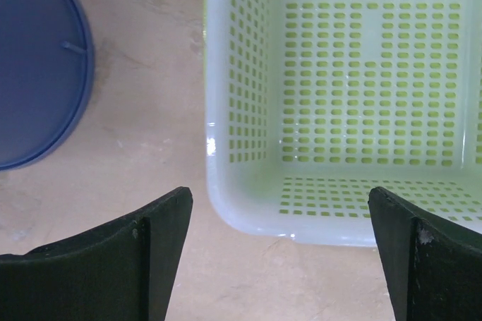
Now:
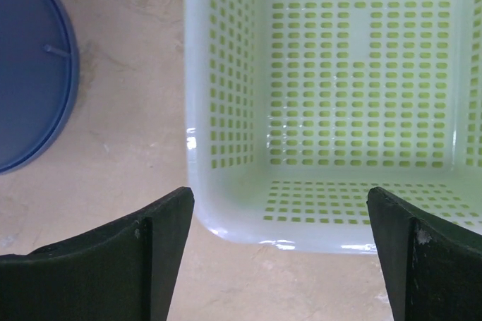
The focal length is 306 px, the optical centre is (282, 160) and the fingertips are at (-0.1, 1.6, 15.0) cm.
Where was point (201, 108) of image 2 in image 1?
[221, 103]
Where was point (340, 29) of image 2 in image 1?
[352, 29]
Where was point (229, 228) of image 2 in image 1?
[246, 220]
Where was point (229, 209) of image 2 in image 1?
[246, 203]
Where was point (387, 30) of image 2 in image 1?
[399, 31]
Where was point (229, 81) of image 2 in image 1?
[245, 78]
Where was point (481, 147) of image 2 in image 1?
out of view
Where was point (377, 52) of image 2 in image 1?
[389, 52]
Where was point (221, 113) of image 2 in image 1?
[239, 108]
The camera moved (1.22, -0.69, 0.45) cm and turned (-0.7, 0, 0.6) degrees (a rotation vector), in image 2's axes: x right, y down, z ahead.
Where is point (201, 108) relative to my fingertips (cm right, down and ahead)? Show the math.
Same point in image 1: (221, 103)
Lens distortion: small
Corrected for the turn = (221, 103) rotated by (0.7, 0, -0.6) degrees = (220, 100)
Parallax in x = 220 - 201 = 19 px
Pixels from centre = 220 - 282 = -62 px
Depth = (focal length · move right - pixels from centre · move ahead) / parallax = (306 · 1.22 - (-62) · 0.45) / 19 = (373.32 - (-27.9)) / 19 = 401.22 / 19 = 21.1 cm
Right of the camera = (x - centre x) · depth / focal length = (201 - 282) · 21.1 / 306 = -5.6 cm
Down from the camera = (y - centre y) · depth / focal length = (108 - 160) · 21.1 / 306 = -3.6 cm
Offset = (right, down, depth) - fingertips = (-5.6, -3.6, 21.1) - (-0.1, 1.6, 15.0) = (-5.5, -5.2, 6.1) cm
Would the fingertips close on that exact spot? no
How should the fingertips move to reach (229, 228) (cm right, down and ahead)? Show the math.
Same point in image 1: (246, 220)
Lens distortion: small
Corrected for the turn = (246, 220) rotated by (0.7, 0, -0.6) degrees = (247, 216)
Parallax in x = 247 - 229 = 18 px
Pixels from centre = 247 - 282 = -35 px
Depth = (focal length · move right - pixels from centre · move ahead) / parallax = (306 · 1.22 - (-35) · 0.45) / 18 = (373.32 - (-15.75)) / 18 = 389.07 / 18 = 21.6 cm
Right of the camera = (x - centre x) · depth / focal length = (229 - 282) · 21.6 / 306 = -3.7 cm
Down from the camera = (y - centre y) · depth / focal length = (228 - 160) · 21.6 / 306 = 4.8 cm
Offset = (right, down, depth) - fingertips = (-3.7, 4.8, 21.6) - (-0.1, 1.6, 15.0) = (-3.6, 3.2, 6.6) cm
Would the fingertips close on that exact spot? no
